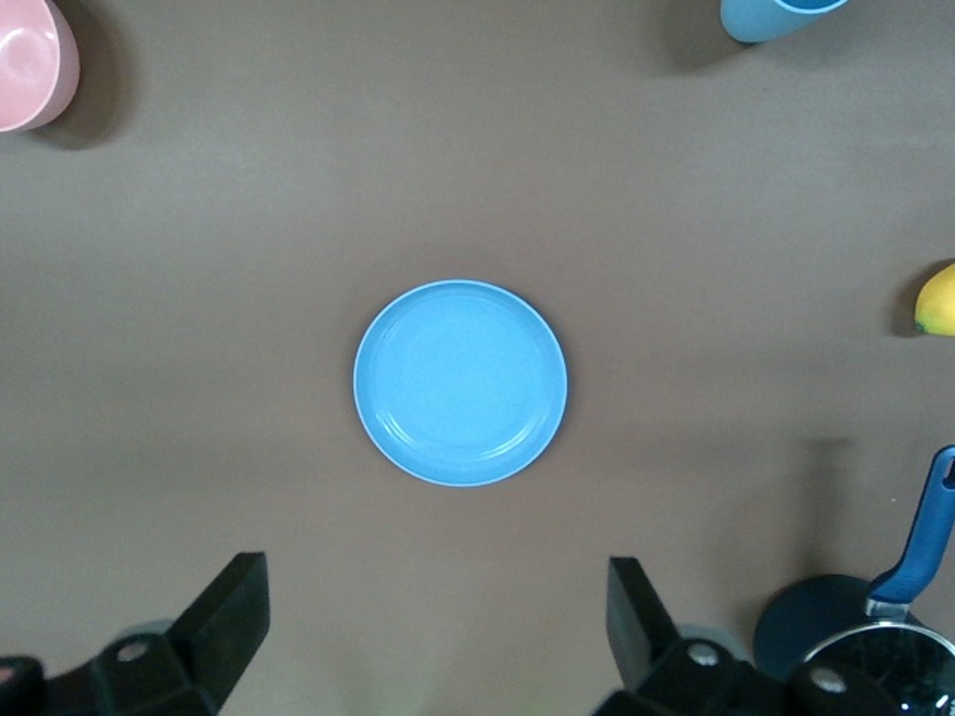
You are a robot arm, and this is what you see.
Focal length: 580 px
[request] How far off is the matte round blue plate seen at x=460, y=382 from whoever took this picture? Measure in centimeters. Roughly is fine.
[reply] roughly 56 centimeters
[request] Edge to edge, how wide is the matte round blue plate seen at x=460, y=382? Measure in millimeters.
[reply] roughly 202 millimeters
